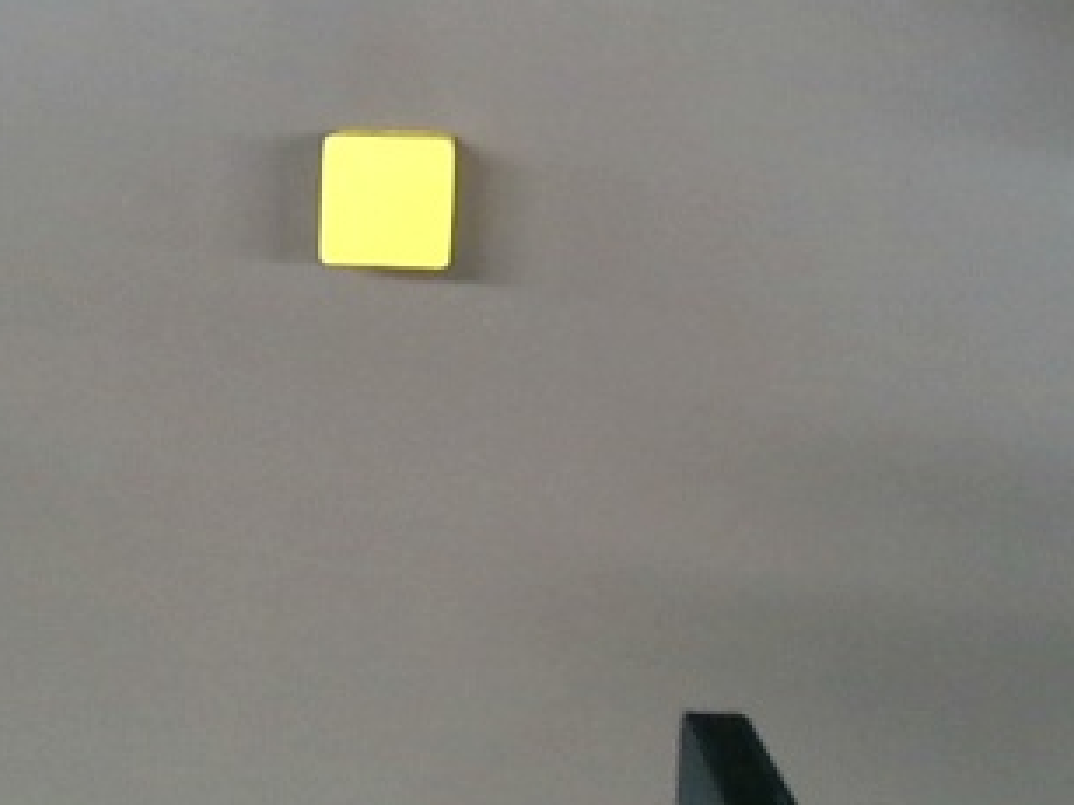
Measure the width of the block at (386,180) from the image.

About 4.8cm across.

